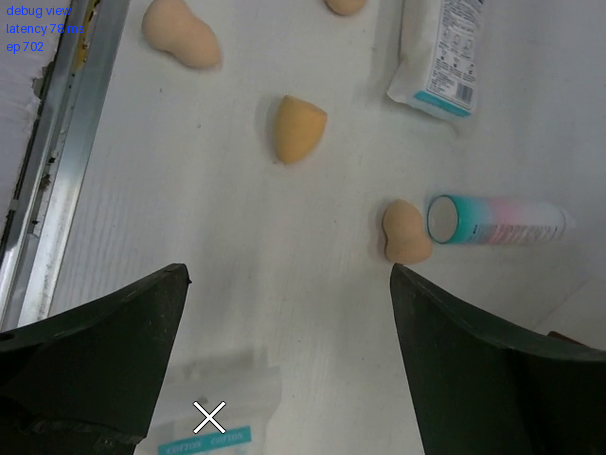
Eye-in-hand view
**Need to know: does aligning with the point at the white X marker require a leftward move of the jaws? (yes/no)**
Yes

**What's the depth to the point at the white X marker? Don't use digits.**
Twenty-six centimetres

